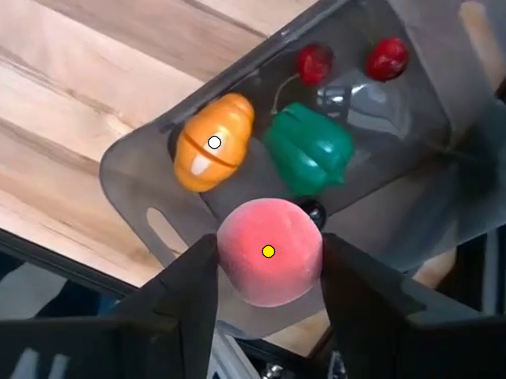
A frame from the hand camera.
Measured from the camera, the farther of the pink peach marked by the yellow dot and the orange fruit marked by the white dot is the orange fruit.
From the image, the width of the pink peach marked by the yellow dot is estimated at 1.2 inches.
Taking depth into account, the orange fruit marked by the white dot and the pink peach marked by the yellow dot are 5.0 inches apart.
